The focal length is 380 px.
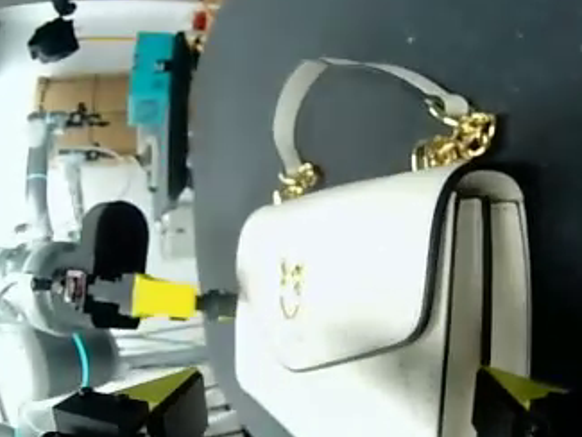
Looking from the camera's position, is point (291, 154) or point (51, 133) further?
point (51, 133)

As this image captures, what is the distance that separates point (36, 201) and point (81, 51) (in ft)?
7.354

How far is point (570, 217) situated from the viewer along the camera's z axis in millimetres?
104

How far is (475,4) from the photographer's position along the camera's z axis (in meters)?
0.136

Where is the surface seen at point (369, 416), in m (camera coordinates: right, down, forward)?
(0.027, 0.073, 0.124)

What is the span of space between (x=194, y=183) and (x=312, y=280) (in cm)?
66.2

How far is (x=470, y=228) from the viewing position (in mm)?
115

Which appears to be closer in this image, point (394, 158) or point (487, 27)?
point (487, 27)

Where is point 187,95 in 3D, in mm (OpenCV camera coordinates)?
(-424, -488, 1432)

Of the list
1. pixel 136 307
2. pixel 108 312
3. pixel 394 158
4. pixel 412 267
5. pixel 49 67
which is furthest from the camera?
pixel 49 67

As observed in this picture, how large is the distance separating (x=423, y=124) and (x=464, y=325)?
0.104 m

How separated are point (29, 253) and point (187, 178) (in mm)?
1102

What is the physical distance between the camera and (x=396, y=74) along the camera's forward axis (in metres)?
0.175

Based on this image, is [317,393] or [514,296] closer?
[514,296]

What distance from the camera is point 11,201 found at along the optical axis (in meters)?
2.328

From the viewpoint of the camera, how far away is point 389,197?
12.7cm

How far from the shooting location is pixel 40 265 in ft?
1.060

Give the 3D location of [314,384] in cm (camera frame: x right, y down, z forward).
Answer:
(0.9, 7.7, 16.5)

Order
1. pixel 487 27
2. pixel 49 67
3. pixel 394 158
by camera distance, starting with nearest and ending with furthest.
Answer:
pixel 487 27, pixel 394 158, pixel 49 67

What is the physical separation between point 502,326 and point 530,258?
2.9cm

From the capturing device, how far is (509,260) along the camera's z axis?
0.113 m

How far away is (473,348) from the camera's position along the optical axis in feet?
0.348

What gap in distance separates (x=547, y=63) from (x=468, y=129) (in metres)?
0.043
